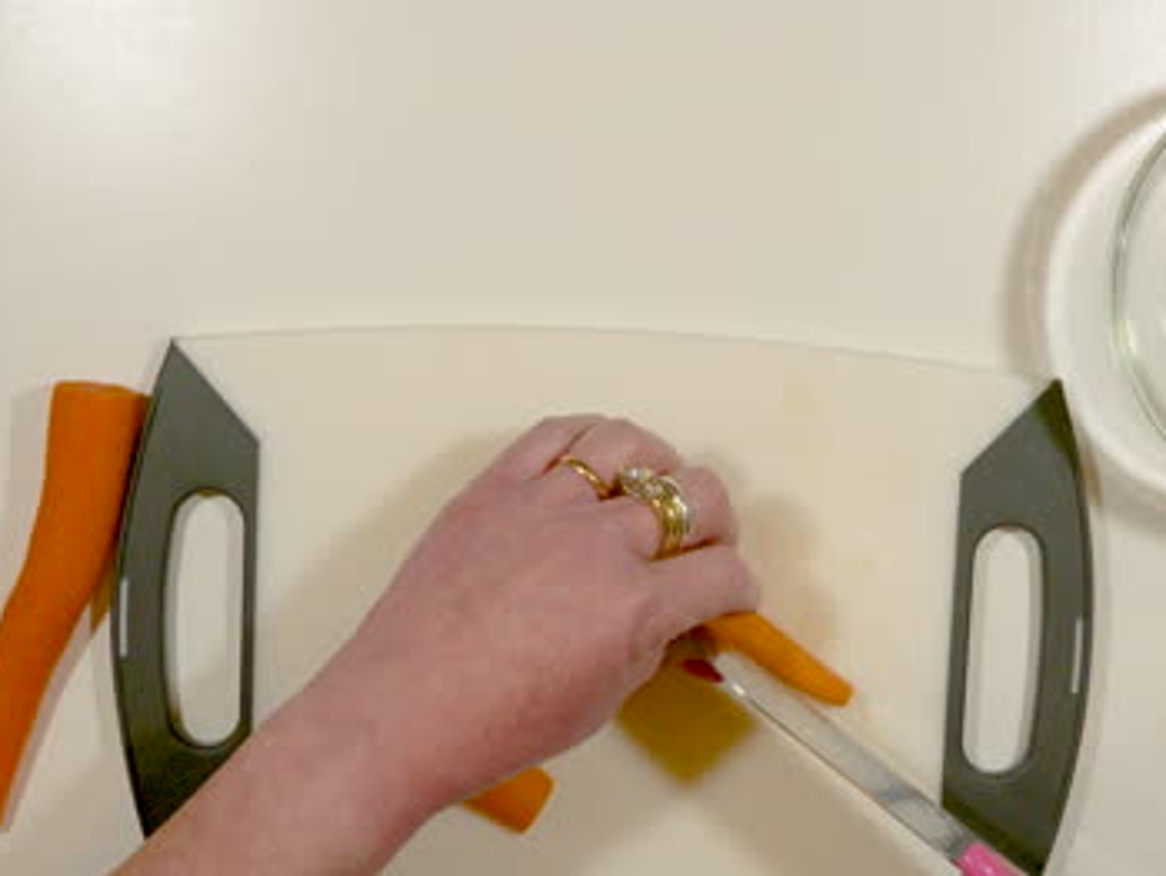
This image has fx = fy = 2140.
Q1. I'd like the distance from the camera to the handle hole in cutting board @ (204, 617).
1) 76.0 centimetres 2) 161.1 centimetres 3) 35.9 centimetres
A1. 1

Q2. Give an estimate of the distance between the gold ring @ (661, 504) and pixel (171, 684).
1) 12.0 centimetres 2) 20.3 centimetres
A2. 2

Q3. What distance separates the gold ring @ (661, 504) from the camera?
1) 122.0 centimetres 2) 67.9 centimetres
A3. 2

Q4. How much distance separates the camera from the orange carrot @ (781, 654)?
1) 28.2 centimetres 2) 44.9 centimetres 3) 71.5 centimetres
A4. 3

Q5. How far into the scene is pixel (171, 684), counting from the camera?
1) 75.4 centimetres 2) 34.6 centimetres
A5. 1

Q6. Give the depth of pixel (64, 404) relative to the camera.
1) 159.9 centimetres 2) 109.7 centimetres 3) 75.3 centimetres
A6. 3

